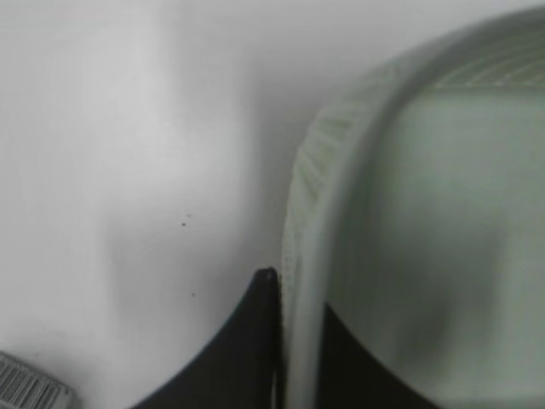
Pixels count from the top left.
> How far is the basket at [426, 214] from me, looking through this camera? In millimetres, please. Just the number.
163
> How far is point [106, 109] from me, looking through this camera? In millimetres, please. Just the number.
145
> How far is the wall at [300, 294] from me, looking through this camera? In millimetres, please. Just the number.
101
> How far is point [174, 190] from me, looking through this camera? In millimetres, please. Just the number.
155
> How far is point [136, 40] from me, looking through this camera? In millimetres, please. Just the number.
140
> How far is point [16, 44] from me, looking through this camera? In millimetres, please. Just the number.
137
